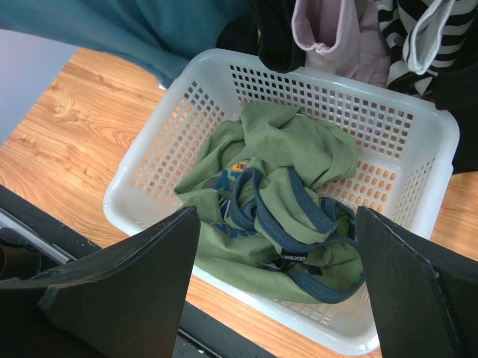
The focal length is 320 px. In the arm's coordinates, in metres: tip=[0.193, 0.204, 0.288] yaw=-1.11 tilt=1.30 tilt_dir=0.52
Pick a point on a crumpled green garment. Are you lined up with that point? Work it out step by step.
Crumpled green garment: at (285, 194)
Going straight down, the gripper lands at: (321, 273)
Error right in the image ≈ -0.033 m
Error up in the image ≈ 0.082 m
Image right, in the arm's axes = (cos(yaw), sin(yaw)) = (cos(-1.11), sin(-1.11)) = (0.445, -0.896)
Image up, in the arm's axes = (-sin(yaw), cos(yaw)) = (0.896, 0.445)
Move = error right · image right + error up · image up = -0.033 · (0.445, -0.896) + 0.082 · (0.896, 0.445) = (0.059, 0.066) m
Goal = tip + move = (0.193, 0.204) + (0.059, 0.066) = (0.252, 0.270) m
Length of the move = √(0.059² + 0.066²) = 0.089 m
Lined up (within 0.02 m)? 0.089 ≥ 0.02, so no
